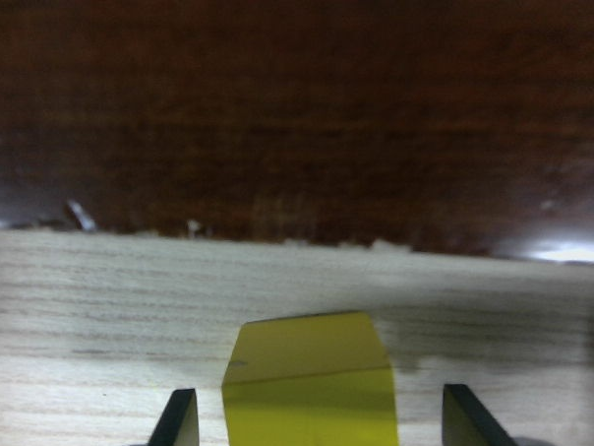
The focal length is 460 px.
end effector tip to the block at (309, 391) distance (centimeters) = 3.4
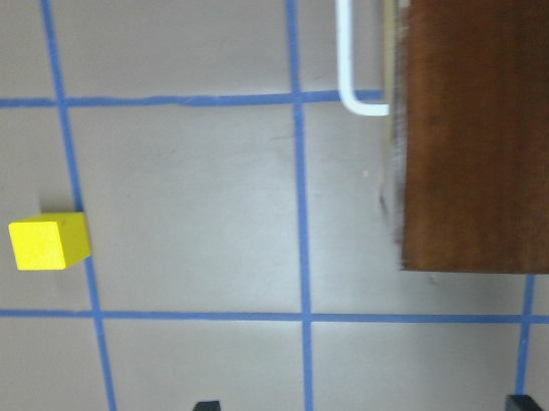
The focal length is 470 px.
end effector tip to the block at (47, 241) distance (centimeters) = 41.9
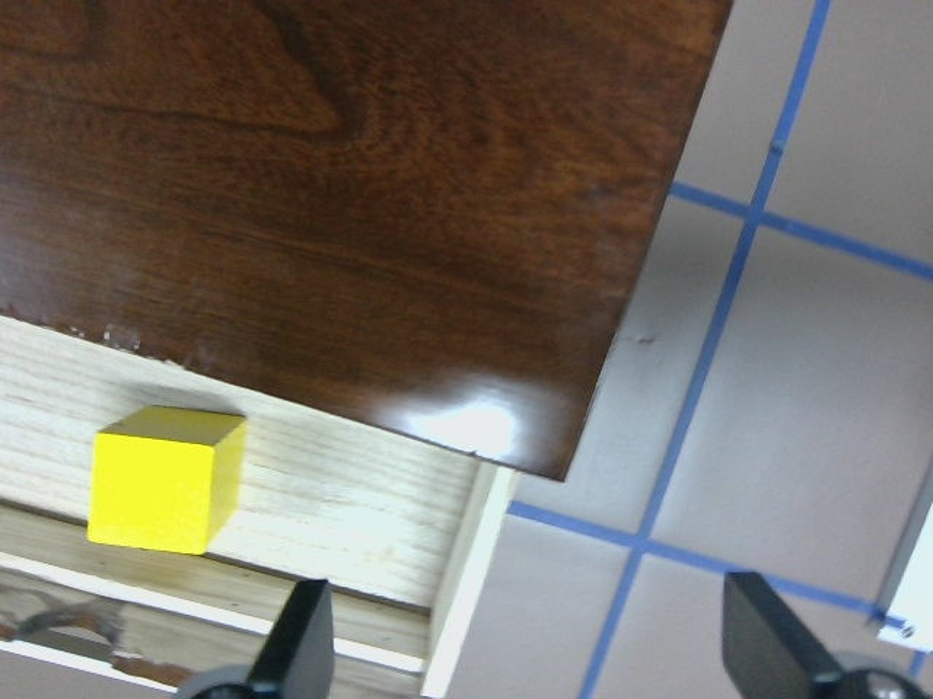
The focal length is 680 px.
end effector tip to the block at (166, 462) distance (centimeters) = 18.9
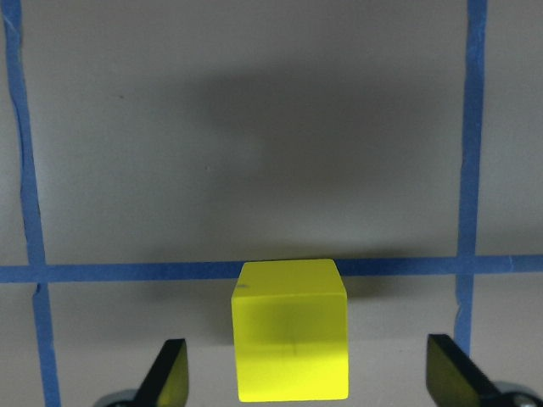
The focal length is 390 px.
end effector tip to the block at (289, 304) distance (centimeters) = 1.8
